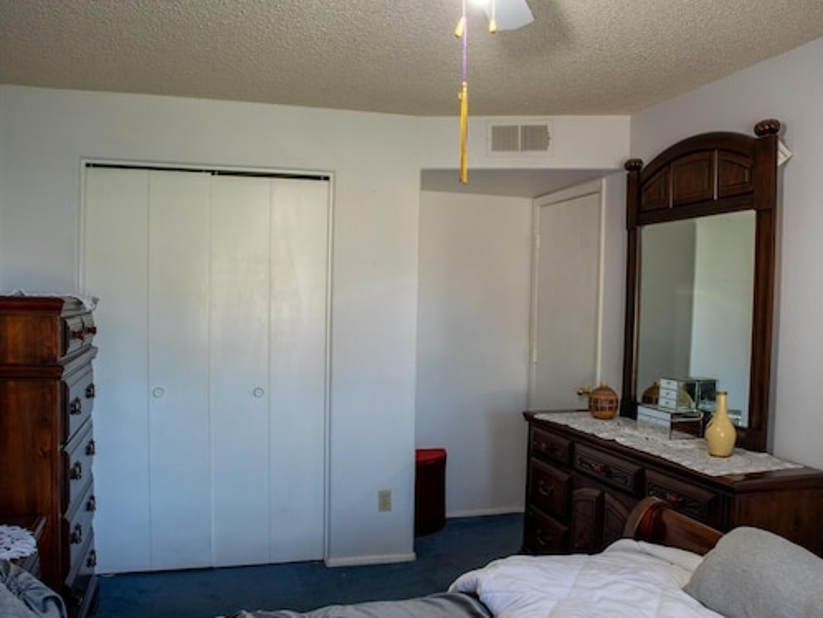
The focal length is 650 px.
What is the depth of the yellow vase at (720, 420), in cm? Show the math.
Edge pixels: (721, 391), (720, 457)
Physical span ~ 24.9 cm
Span in pixels = sqrt((721 - 720)**2 + (457 - 391)**2) = 66 px
Distance from the camera = focal length * physical span / span in pixels = 650 * 24.9 / 66 = 245.2 cm
